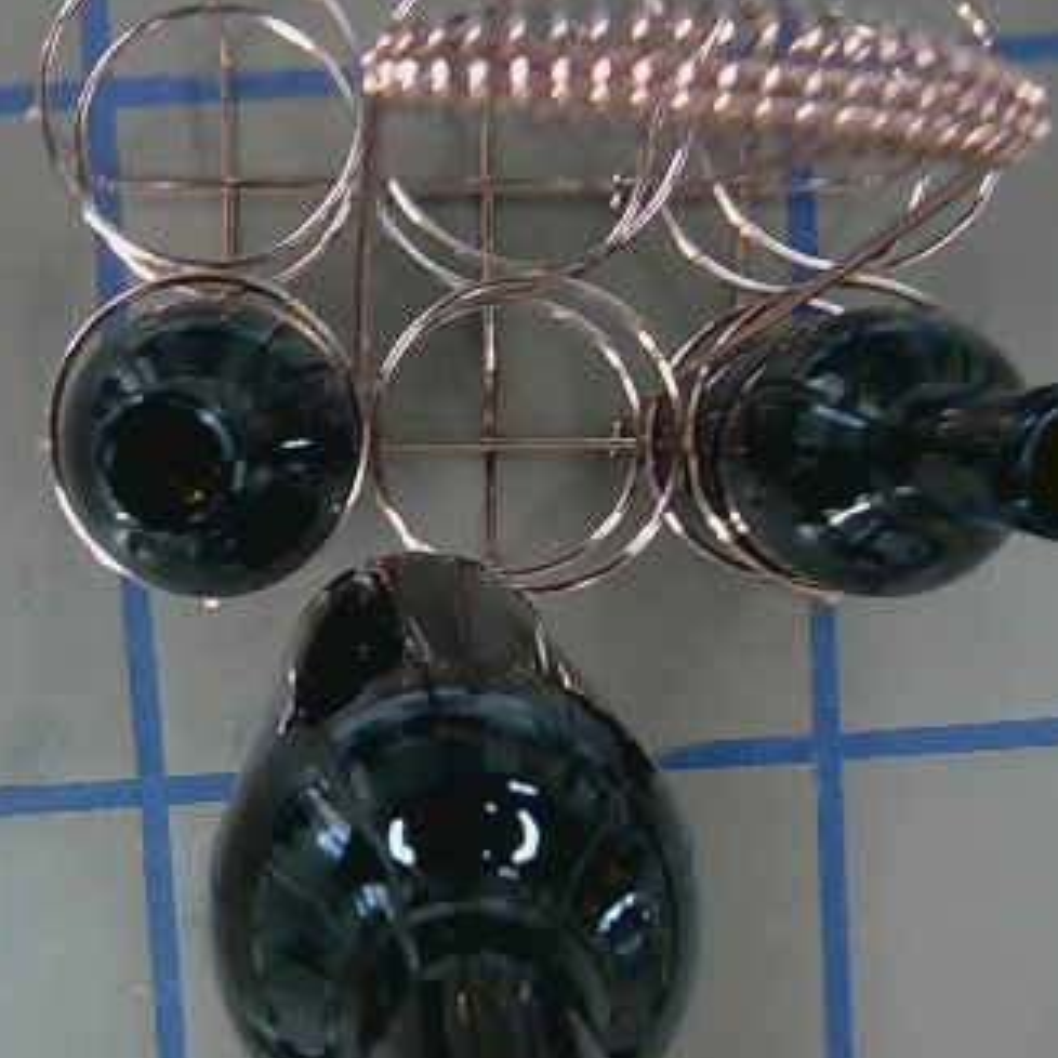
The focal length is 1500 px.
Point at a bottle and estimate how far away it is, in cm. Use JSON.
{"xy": [871, 446], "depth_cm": 34.3}
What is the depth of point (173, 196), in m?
0.51
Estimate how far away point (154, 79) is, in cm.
50.3
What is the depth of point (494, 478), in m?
0.52
